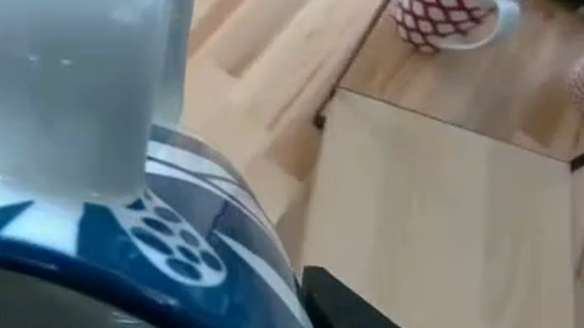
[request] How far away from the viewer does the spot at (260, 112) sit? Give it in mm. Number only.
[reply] 436
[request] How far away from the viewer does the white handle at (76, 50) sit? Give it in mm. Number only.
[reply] 65
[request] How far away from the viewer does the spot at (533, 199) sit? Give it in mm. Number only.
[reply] 415
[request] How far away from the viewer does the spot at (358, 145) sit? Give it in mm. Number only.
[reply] 393
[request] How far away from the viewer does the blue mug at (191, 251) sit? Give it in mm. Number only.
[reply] 70
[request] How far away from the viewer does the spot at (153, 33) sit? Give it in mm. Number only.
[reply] 68
